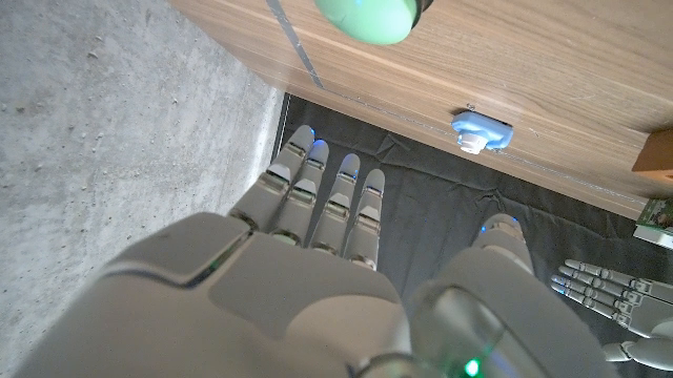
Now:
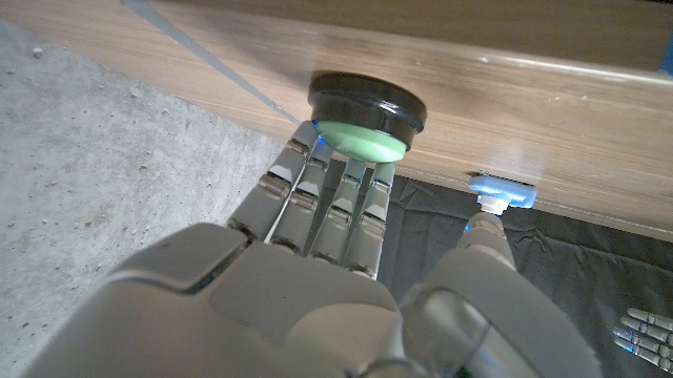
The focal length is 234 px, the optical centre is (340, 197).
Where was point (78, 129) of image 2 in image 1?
out of view
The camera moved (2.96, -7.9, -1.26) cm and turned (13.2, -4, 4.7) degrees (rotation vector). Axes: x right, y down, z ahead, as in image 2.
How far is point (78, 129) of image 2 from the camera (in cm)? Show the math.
Same point in image 1: out of view, so can't triangulate
Depth ≈ 28.7 cm
